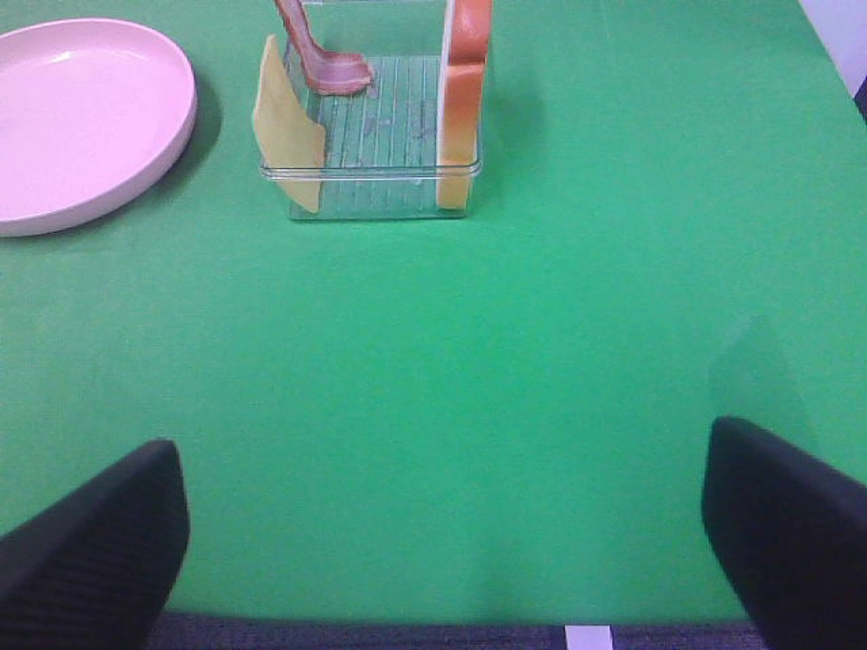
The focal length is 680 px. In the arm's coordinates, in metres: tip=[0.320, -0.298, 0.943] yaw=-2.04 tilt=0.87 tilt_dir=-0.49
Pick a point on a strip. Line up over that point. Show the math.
Strip: at (332, 73)
Spot straight below the gripper: (414, 598)
Gap right in the image ≈ -0.062 m
Gap up in the image ≈ 0.365 m
Image right, in the arm's axes = (cos(yaw), sin(yaw)) = (cos(-2.04), sin(-2.04)) = (-0.452, -0.892)
Image up, in the arm's axes = (-sin(yaw), cos(yaw)) = (0.892, -0.452)
Move = gap right × image right + gap up × image up = -0.062 × (-0.452, -0.892) + 0.365 × (0.892, -0.452) = (0.354, -0.110) m
Goal = tip + move = (0.320, -0.298) + (0.354, -0.110) = (0.674, -0.408) m
Distance to move = √(0.354² + (-0.110)²) = 0.371 m
Lined up already (within 0.02 m)? 0.371 ≥ 0.02, so no
